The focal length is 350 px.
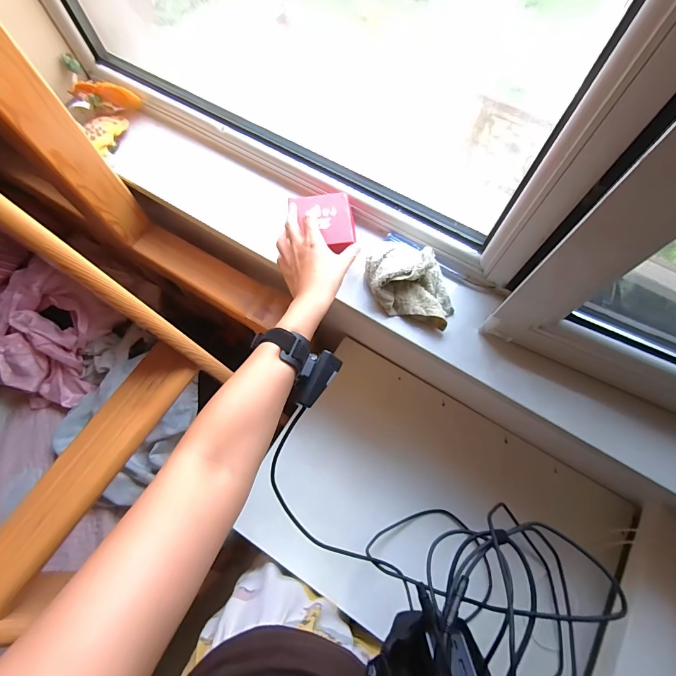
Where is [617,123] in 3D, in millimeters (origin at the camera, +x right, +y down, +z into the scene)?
(218, -167, 273)

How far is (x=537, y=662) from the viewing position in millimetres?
529

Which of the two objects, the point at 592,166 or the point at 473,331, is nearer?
the point at 592,166

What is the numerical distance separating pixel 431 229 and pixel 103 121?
1.811 ft

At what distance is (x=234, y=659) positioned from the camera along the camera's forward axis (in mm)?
357

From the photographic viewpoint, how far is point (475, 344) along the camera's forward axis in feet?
1.584

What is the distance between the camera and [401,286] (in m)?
0.489

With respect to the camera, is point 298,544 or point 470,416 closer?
point 298,544

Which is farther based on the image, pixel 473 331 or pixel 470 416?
pixel 470 416

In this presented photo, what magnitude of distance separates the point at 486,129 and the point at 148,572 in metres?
1.296

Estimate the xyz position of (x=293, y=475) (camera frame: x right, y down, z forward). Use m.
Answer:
(-0.079, 0.250, 0.641)

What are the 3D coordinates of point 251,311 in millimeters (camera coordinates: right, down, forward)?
(-142, -44, 587)

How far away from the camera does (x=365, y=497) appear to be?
64.1 cm

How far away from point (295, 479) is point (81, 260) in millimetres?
473

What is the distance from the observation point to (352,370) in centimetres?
68.7

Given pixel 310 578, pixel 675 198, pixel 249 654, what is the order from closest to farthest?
pixel 675 198
pixel 249 654
pixel 310 578

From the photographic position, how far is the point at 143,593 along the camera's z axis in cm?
20.2

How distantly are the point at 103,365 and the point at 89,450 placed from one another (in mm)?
488

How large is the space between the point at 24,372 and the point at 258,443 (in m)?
0.862

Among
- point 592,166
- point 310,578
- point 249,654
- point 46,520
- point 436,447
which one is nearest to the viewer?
point 592,166

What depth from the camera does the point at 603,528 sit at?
1.966 feet

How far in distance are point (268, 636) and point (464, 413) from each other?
456 millimetres

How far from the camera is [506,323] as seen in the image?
1.472 ft
